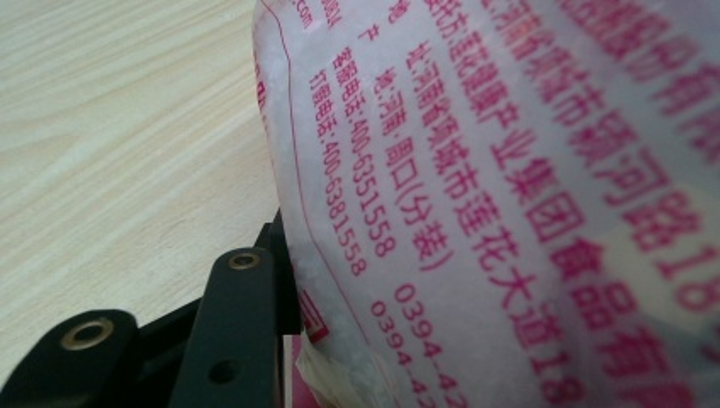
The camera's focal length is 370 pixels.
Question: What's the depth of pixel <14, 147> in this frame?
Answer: I'd say 0.135 m.

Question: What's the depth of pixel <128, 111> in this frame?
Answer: I'd say 0.144 m.

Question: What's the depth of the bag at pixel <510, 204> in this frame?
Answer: I'd say 0.051 m.

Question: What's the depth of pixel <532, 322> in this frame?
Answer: I'd say 0.048 m.

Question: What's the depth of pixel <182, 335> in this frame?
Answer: I'd say 0.075 m.

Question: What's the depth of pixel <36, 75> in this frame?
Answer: I'd say 0.153 m.

